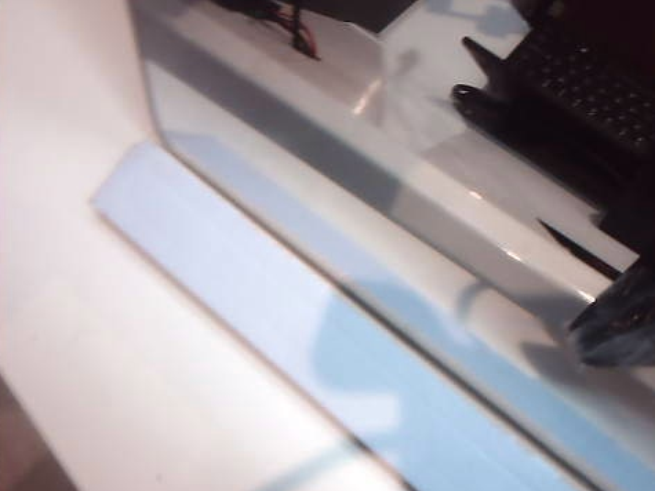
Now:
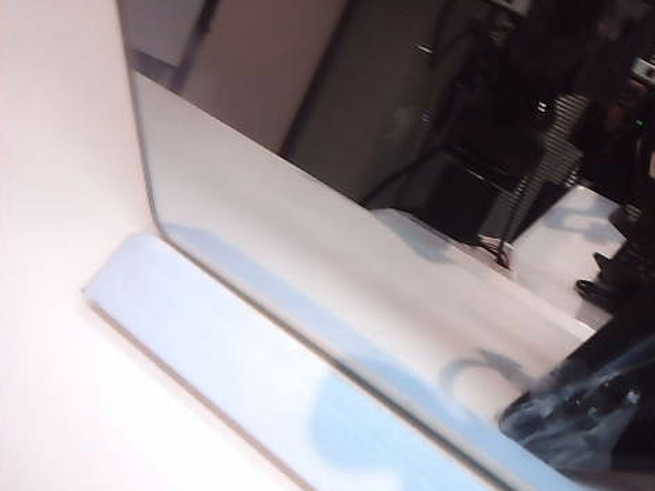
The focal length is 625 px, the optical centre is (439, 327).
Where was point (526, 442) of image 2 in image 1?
moved
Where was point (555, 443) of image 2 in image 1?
moved
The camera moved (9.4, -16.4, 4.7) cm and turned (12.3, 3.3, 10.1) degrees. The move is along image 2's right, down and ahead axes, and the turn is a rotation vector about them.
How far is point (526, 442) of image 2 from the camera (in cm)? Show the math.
In image 1: it moved, so can't triangulate
Estimated depth ≈ 10.6 cm
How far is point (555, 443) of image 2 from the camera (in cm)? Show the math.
In image 1: it moved, so can't triangulate
Estimated depth ≈ 10.3 cm
